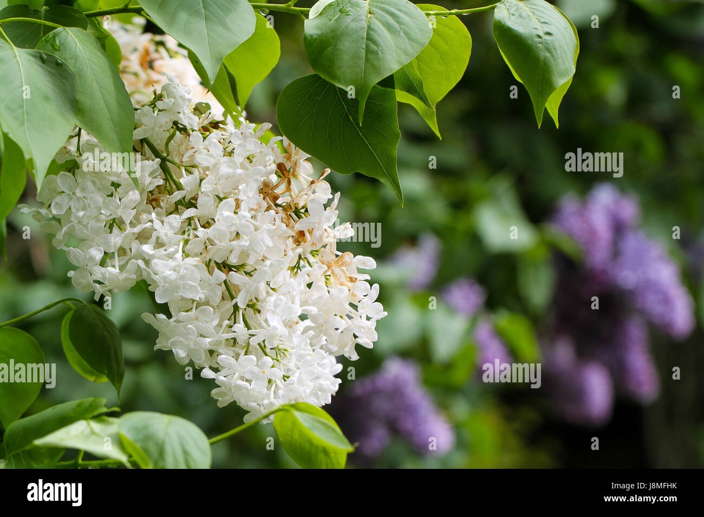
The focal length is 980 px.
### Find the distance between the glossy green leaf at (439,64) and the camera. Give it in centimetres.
About 43.9 centimetres.

